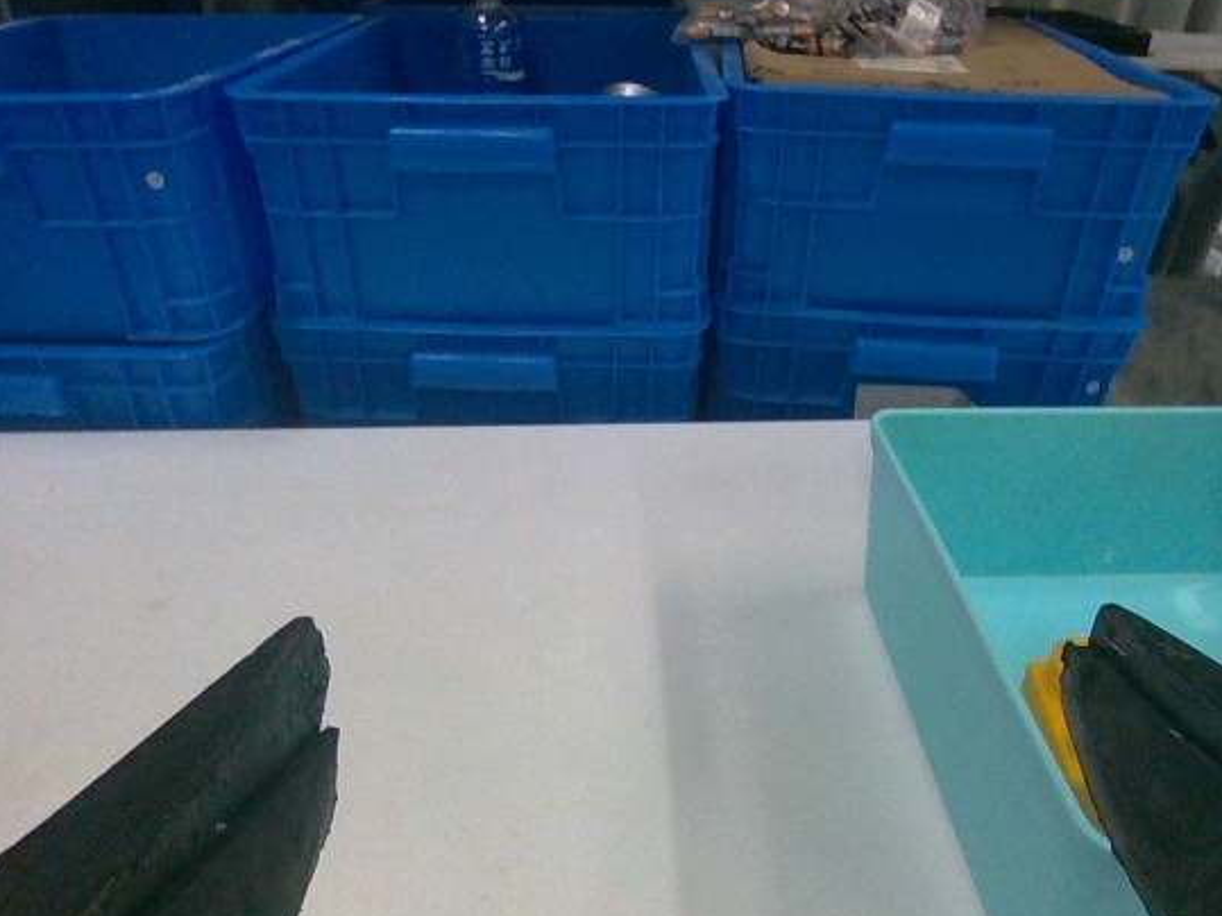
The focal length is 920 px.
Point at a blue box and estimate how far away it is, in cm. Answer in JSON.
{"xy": [422, 202], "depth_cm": 60.0}
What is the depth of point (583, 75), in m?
0.94
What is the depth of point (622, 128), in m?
0.57
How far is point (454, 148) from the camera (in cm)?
56.7
